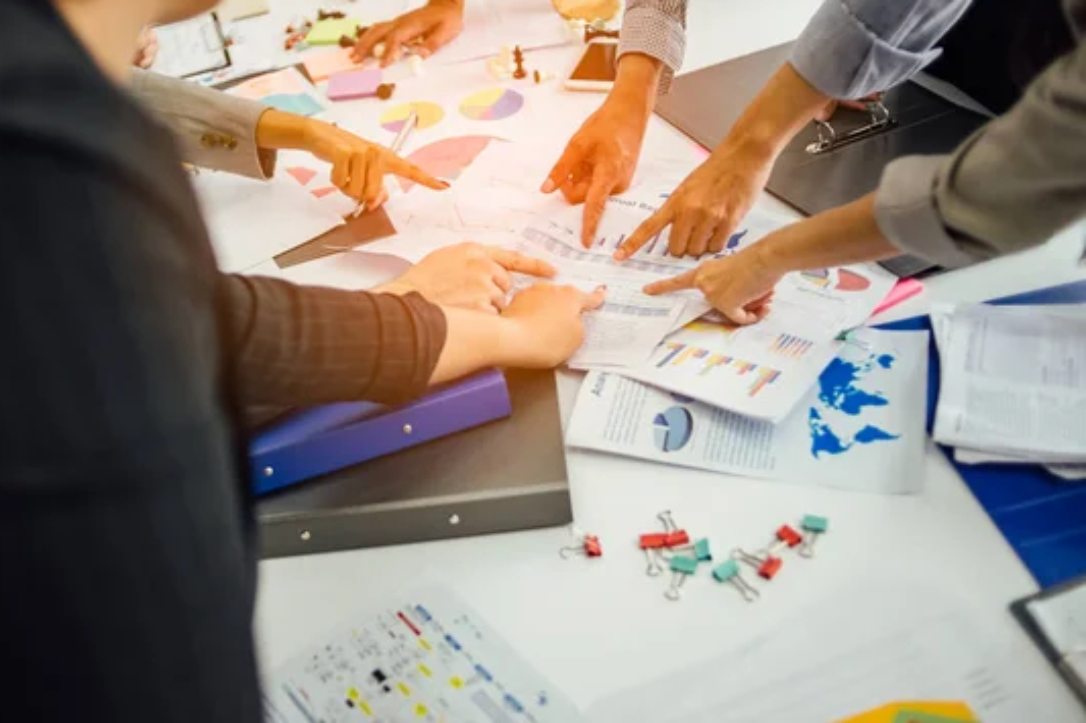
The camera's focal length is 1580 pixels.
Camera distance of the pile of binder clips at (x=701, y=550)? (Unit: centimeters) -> 112.9
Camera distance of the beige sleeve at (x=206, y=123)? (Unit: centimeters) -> 152.8
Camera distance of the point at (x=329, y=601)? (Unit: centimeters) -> 114.0
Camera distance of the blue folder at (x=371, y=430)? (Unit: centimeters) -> 117.5
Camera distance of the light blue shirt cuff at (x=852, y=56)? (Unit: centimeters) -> 134.6
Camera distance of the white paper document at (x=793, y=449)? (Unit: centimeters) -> 118.8
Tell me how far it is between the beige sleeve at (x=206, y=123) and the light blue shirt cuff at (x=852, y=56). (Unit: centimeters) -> 61.0
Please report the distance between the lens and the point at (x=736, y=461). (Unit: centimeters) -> 118.9
